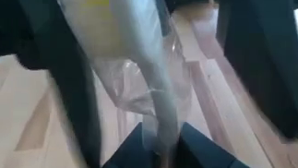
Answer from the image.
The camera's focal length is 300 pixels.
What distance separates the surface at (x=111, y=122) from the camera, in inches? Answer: Maybe 13.6in.
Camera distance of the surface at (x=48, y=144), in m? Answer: Approximately 0.323m.
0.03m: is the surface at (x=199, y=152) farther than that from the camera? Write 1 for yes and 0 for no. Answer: 1
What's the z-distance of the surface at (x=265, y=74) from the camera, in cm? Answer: Estimated at 7.6cm.
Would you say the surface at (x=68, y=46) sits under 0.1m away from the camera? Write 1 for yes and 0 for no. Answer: 1
